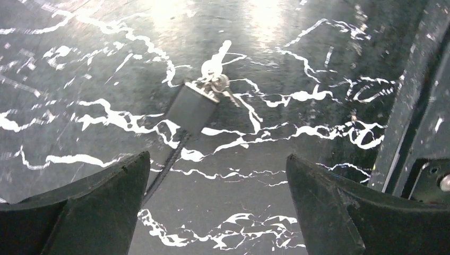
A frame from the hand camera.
Operator: how wide the black lock at (194, 103) is (millimetres)? Format: JSON
Robot: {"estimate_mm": 34}
Operator: Give me the depth of the black lock at (194, 103). Use millimetres. Format: JSON
Robot: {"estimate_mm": 194}
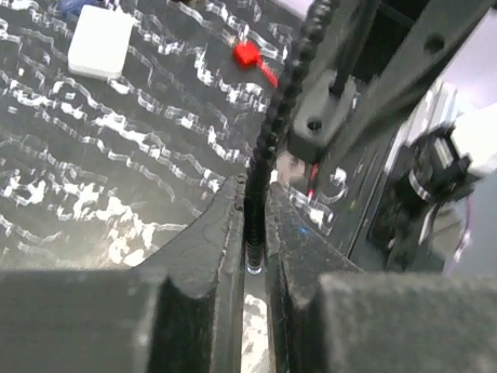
Operator: how wide the white block at (96, 55) is (millimetres)? Format: JSON
Robot: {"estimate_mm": 71}
Operator: Give me the depth of the white block at (96, 55). Use millimetres. Format: JSON
Robot: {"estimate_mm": 614}
